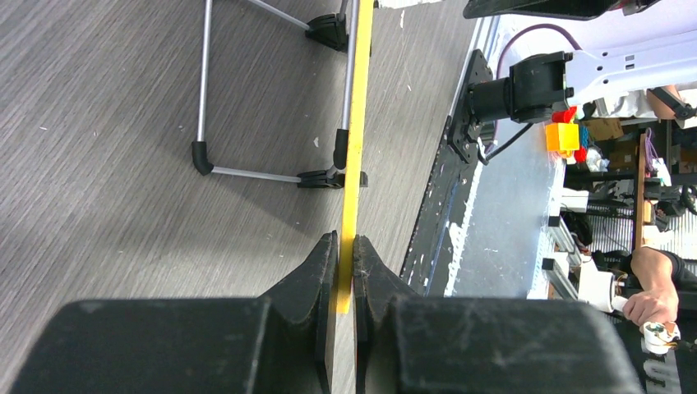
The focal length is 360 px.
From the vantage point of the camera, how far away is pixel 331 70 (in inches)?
14.59

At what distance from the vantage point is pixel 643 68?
16.43 inches

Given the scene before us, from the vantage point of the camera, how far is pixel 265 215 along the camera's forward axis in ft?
1.02

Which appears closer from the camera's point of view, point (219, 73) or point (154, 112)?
point (154, 112)

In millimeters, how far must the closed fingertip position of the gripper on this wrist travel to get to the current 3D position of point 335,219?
223

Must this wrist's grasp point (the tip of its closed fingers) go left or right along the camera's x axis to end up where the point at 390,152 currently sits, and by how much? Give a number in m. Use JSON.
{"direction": "right", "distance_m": 0.055}

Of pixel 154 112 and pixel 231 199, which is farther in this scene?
pixel 231 199

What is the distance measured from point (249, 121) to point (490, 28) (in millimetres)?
568

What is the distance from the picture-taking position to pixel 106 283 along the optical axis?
0.23m

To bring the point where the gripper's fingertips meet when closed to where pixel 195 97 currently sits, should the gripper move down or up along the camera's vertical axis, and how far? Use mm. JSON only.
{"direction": "up", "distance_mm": 96}

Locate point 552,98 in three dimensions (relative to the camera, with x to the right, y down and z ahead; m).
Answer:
(0.275, -0.135, 0.472)

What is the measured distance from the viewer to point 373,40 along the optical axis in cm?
42.5

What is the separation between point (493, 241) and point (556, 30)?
496 mm

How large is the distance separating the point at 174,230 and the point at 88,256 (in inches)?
2.12

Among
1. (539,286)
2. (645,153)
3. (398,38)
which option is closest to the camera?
(398,38)

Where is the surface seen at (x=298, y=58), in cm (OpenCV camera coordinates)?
(-4.7, -13.5, 34.0)

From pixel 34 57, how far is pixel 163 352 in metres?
0.26

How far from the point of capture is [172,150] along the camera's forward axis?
0.26 metres

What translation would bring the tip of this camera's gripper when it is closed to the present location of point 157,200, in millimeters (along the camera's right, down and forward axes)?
(-132, -17, 100)

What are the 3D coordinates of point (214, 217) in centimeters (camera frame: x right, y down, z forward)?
(-10.5, 1.5, 27.9)

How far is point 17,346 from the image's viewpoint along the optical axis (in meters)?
0.20

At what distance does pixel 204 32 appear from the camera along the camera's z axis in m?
0.27

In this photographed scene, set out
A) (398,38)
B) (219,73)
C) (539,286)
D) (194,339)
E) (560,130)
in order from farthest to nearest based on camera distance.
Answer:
(560,130) > (539,286) > (398,38) > (219,73) > (194,339)

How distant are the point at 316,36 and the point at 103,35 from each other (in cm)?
18.3

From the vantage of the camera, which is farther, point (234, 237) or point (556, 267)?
point (556, 267)

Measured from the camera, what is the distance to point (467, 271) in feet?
1.89

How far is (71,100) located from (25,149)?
3.9 centimetres
